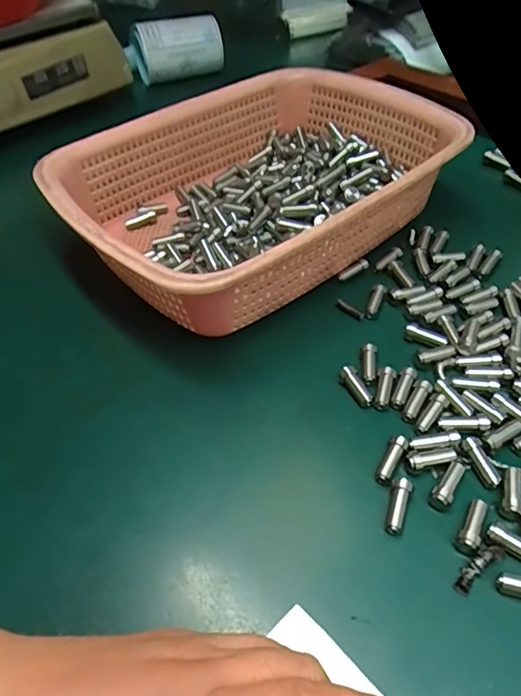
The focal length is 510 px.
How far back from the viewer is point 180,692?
154mm

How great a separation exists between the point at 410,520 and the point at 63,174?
0.342 metres

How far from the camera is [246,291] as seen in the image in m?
0.312

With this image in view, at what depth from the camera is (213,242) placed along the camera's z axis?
38.6cm

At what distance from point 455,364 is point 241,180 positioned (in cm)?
26.9

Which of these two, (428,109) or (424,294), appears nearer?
(424,294)

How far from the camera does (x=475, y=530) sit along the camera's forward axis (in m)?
0.241

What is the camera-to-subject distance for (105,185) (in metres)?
0.420

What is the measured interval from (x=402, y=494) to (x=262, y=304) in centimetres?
14.7

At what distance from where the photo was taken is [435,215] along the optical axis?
1.402 feet

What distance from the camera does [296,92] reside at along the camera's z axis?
1.589ft

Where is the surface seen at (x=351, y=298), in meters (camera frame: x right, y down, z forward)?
(0.068, -0.037, 0.379)

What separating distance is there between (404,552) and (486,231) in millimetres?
285

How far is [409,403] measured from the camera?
11.71 inches

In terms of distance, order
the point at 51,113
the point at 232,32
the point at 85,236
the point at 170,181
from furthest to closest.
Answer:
the point at 232,32 → the point at 51,113 → the point at 170,181 → the point at 85,236

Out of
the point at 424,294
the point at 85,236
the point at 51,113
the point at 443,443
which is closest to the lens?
the point at 443,443

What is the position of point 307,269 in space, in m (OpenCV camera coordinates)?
(0.032, -0.053, 0.344)

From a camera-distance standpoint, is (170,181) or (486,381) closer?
(486,381)

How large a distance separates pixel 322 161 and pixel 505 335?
8.36 inches

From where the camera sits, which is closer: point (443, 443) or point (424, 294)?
point (443, 443)

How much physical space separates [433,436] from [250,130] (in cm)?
35.1

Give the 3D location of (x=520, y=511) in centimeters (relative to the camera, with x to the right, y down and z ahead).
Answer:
(12.7, 8.0, 24.9)

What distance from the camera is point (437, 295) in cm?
35.9
